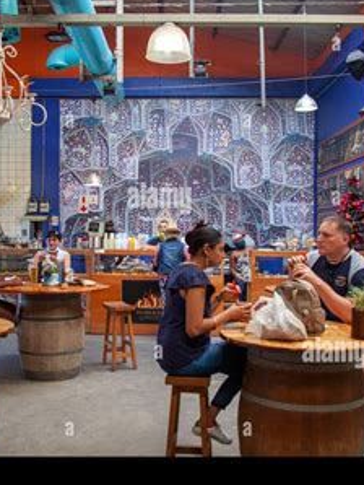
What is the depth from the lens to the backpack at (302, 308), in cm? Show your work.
Edges: (285, 280), (323, 331)
Actual span across the line of sight ≈ 34.3 cm
Span in pixels = √((323 - 285)² + (331 - 280)²) = 64 px
Focal length ≈ 500 px
Distance from the camera = focal length × actual span / span in pixels = 500 × 34.3 / 64 = 268.0 cm
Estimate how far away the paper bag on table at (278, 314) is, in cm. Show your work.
Edges: (245, 330), (306, 330)
Actual span across the line of sight ≈ 31.1 cm
Span in pixels = 306 - 245 = 61 px
Distance from the camera = focal length × actual span / span in pixels = 500 × 31.1 / 61 = 254.9 cm
